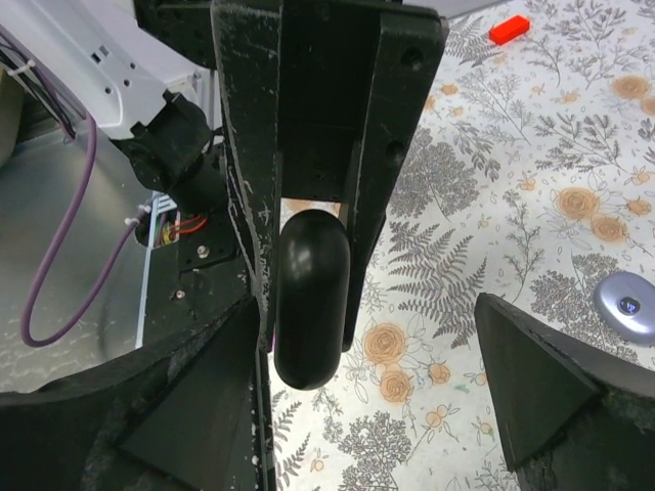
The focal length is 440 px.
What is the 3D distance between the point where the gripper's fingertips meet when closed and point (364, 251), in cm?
2.7

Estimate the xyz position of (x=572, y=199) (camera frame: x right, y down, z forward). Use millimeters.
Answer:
(247, -46, 423)

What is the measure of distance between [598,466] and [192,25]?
0.271 m

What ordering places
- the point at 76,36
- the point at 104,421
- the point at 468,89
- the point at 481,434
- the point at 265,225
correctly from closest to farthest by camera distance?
the point at 104,421, the point at 265,225, the point at 481,434, the point at 76,36, the point at 468,89

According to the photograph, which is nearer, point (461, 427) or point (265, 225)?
point (265, 225)

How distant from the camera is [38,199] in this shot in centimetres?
70.0

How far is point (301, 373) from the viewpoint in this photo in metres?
0.156

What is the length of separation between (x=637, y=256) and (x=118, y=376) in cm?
42.9

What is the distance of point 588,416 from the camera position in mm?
69

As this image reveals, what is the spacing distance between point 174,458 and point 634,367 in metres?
0.091

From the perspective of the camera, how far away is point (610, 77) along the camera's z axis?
494mm

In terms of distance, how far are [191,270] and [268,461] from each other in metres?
0.233

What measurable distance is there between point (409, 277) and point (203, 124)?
27.2cm

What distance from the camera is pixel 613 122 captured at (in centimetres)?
45.8

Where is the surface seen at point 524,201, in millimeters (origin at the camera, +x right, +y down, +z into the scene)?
(204, -46, 440)

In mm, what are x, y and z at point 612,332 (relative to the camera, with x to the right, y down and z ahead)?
(237, 73, 345)

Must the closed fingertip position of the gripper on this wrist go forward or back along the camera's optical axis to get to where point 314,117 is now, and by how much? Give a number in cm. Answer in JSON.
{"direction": "forward", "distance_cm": 2.7}

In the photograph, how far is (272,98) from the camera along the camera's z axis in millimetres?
149

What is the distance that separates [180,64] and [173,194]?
0.345 m

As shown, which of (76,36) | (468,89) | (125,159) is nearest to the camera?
(76,36)

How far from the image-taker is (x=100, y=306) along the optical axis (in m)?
0.536

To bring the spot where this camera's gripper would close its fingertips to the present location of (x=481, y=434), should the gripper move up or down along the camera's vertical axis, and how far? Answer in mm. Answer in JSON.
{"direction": "down", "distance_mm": 129}

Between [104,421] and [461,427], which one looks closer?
[104,421]

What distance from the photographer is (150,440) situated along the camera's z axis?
8.0 centimetres

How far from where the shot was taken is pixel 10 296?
1.950 ft

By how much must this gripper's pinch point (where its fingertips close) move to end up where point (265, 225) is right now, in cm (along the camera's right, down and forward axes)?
(-3.5, -2.7, 1.4)
